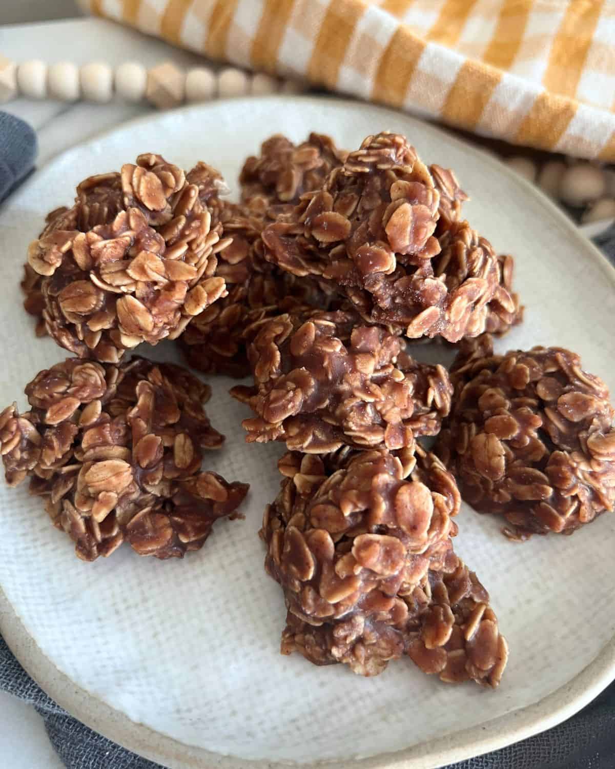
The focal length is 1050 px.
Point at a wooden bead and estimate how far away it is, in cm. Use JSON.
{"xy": [166, 85], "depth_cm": 44.6}
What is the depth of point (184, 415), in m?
0.349
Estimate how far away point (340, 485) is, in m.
0.312
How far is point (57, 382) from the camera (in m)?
0.334
